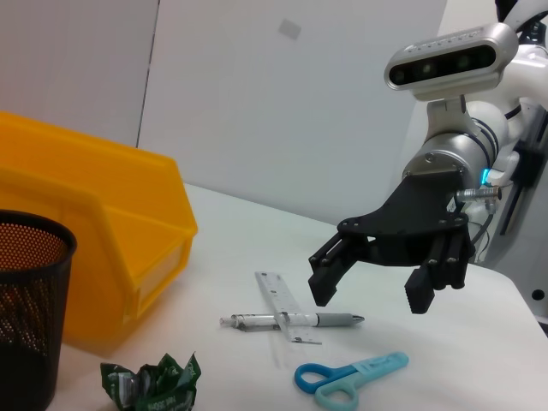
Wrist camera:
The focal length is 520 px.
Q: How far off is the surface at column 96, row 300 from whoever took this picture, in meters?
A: 0.370
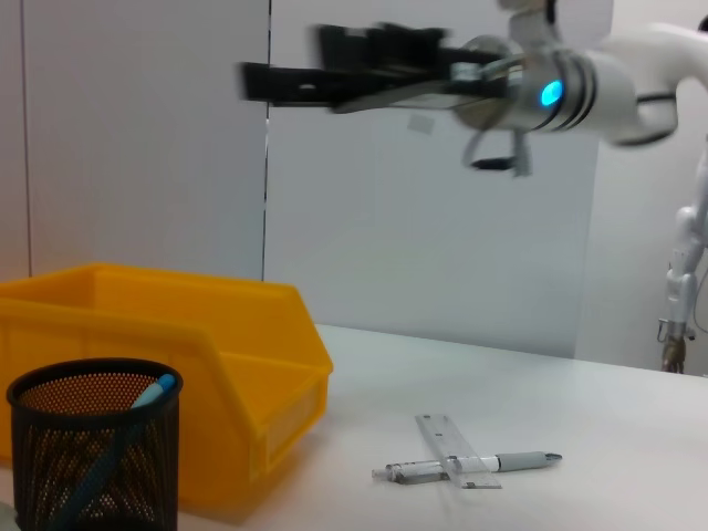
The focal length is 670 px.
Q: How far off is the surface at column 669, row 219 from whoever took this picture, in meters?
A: 2.269
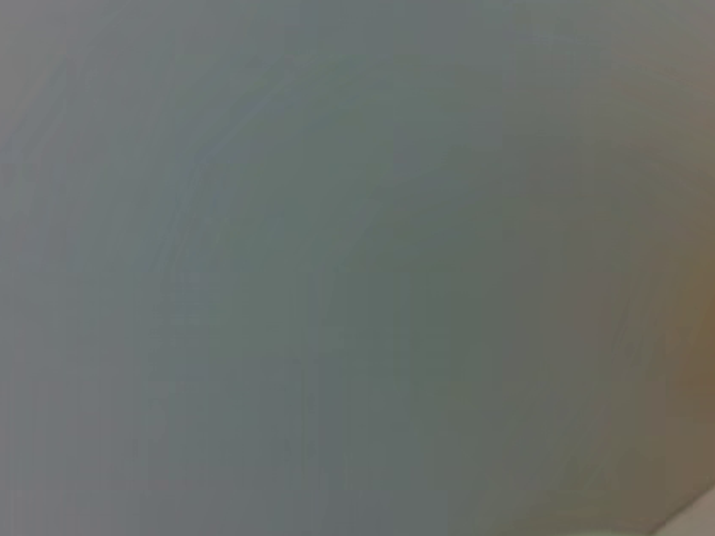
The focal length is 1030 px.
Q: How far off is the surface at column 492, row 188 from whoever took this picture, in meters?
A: 0.295
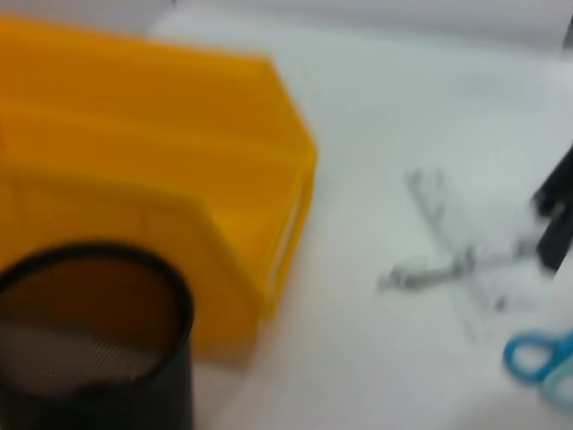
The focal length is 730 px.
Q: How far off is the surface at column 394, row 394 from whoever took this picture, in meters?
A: 0.381
